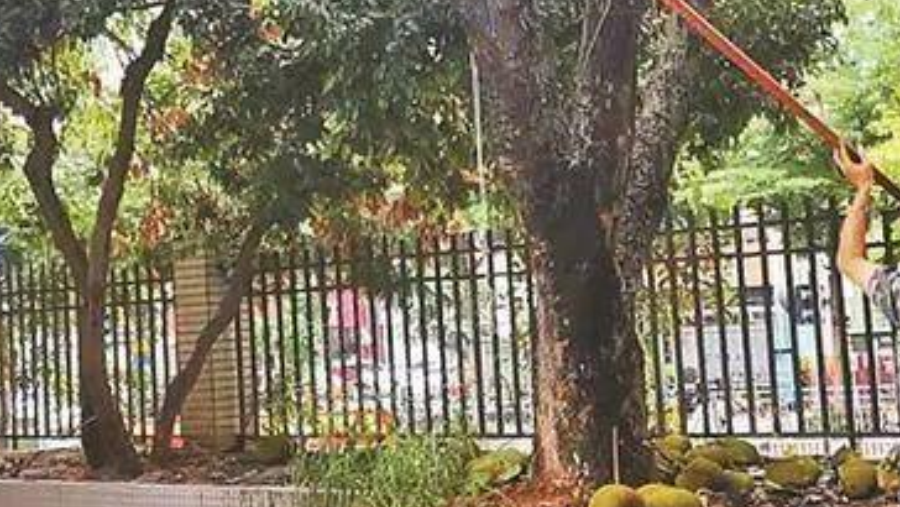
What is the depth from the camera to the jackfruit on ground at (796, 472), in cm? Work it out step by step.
Edge pixels: (763, 472), (822, 472)
Actual span across the line of sight ≈ 29.1 cm
Apparent span = 822 - 763 = 59 px
Focal length ≈ 1580 px
Depth = focal length * actual span / apparent span = 1580 * 29.1 / 59 = 779.3 cm
